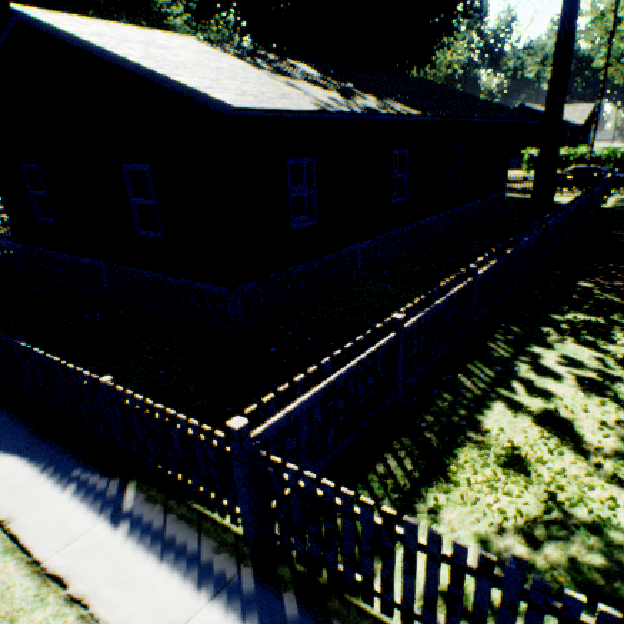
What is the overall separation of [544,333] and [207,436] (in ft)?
25.5

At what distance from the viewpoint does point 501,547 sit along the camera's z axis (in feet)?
14.8

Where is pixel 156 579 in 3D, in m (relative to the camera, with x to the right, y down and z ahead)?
(-1.51, 2.62, 4.40)

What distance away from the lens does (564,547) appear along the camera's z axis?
4461 mm

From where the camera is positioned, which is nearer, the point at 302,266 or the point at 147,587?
the point at 147,587

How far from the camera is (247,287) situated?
33.4ft

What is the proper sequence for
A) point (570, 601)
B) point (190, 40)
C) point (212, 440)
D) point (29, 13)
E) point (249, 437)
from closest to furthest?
point (570, 601) < point (249, 437) < point (212, 440) < point (29, 13) < point (190, 40)

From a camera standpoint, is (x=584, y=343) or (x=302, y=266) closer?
(x=584, y=343)

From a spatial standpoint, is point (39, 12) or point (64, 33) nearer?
point (64, 33)

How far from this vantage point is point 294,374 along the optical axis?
8407mm

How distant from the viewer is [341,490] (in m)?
3.71

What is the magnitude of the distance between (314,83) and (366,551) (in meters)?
11.8

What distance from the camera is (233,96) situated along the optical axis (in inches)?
324

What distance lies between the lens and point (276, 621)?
12.8ft

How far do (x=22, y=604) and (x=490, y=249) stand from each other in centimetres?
1645

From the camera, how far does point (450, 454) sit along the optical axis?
235 inches

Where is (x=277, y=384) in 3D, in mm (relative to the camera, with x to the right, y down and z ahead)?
(-583, 1317, 8088)

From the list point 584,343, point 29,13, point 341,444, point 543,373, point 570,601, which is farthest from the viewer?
point 29,13

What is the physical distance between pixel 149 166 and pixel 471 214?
50.7ft

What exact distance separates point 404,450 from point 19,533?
4.65 m

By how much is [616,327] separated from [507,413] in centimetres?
471

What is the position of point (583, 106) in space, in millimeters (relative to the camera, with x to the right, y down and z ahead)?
(33355, -24984, 55606)

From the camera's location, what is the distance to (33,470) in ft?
20.1
